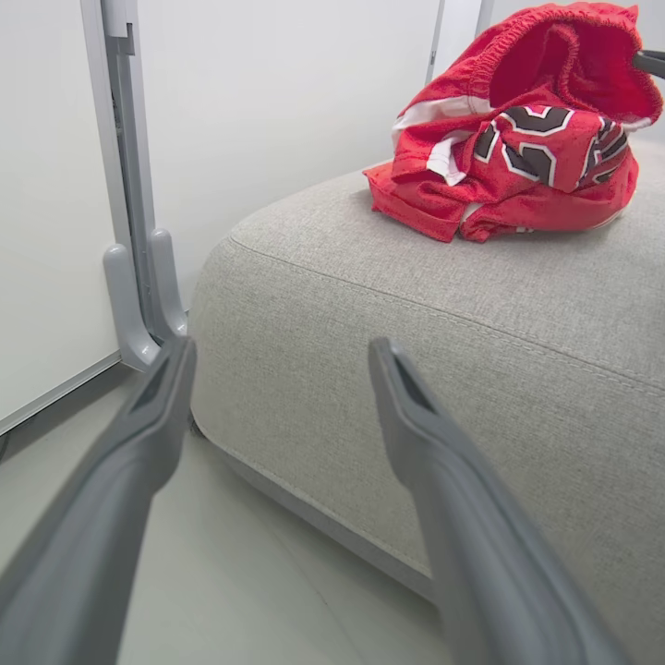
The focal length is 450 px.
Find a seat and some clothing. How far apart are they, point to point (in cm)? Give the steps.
Seat: at (537, 323), depth ≈ 28.6 cm
Clothing: at (519, 139), depth ≈ 31.0 cm
Difference across the image ≈ 12.7 cm
Depth difference = 31.0 - 28.6 = 2.4 cm
Total distance = √(difference across the image² + depth difference²) = √(12.7² + 2.4²) = 12.9 cm
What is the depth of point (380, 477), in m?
0.356
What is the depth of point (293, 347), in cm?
36.5
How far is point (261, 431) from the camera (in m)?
0.424
